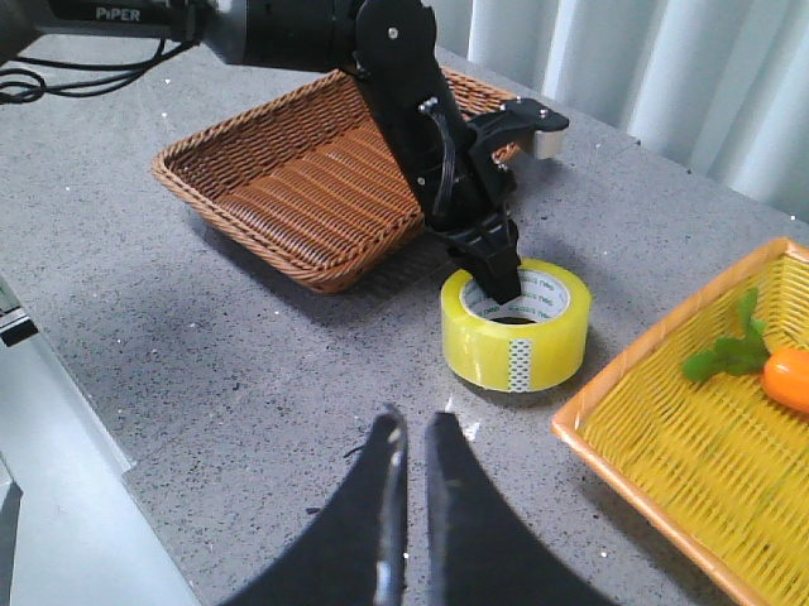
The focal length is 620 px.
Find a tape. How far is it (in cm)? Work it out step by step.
Position in the image: (523, 344)
Edges: (442, 328), (586, 323)
Span in the image = √((586 - 442)² + (328 - 323)²) = 144 px
Actual span ≈ 10.2 cm
Depth = focal length × actual span / span in the image = 620 × 10.2 / 144 = 43.9 cm
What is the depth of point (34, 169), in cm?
67.4
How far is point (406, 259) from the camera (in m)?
0.574
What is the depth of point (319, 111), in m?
0.678
